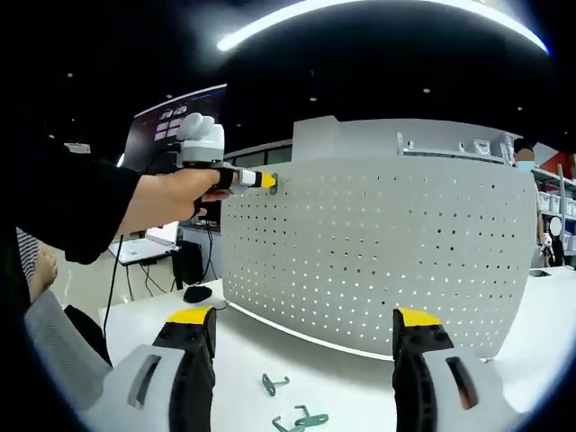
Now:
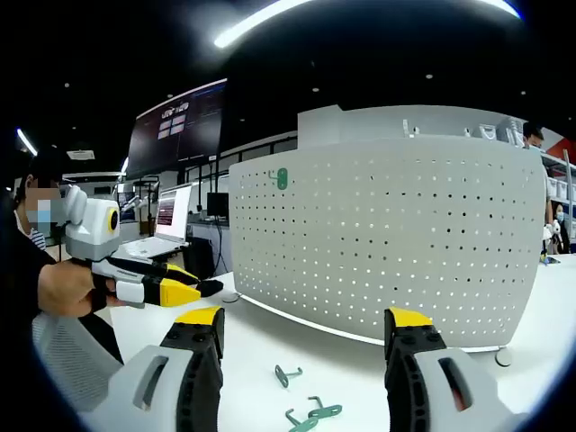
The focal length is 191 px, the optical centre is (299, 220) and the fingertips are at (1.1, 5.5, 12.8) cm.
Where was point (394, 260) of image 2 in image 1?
[384, 275]
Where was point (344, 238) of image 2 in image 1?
[334, 252]
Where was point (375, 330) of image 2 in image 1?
[362, 343]
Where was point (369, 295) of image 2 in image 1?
[357, 308]
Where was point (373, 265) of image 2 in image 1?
[362, 279]
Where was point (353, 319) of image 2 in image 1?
[340, 331]
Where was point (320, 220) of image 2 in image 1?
[312, 233]
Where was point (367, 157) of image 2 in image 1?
[361, 173]
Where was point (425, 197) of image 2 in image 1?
[416, 214]
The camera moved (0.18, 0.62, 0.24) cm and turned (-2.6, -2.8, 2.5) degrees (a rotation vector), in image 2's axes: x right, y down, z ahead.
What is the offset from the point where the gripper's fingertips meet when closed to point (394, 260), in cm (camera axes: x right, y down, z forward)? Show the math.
Match in image 1: (384, 275)
Lens distortion: small
Without the rotation = (384, 275) rotated by (2.6, 2.8, -2.5) degrees = (397, 263)
Disparity in x = 397 - 394 = 3 px, too small to triangulate
Estimated depth: about 27.4 cm
Right of the camera: about 15.2 cm
Down from the camera: about 6.3 cm
From the fingertips = (right, down, depth) - fingertips = (15.2, 6.3, 27.4) - (1.1, 5.5, 12.8) = (14.1, 0.8, 14.6) cm
Between the fingers? no
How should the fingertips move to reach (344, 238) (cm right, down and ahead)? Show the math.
Match in image 1: (334, 252)
Lens distortion: small
Without the rotation = (334, 252) rotated by (2.6, 2.8, -2.5) degrees = (345, 242)
Disparity in y = 242 - 238 = 4 px, too small to triangulate
Estimated depth: about 32.1 cm
Right of the camera: about 7.7 cm
Down from the camera: about 3.1 cm
From the fingertips = (right, down, depth) - fingertips = (7.7, 3.1, 32.1) - (1.1, 5.5, 12.8) = (6.6, -2.4, 19.3) cm
Between the fingers? no
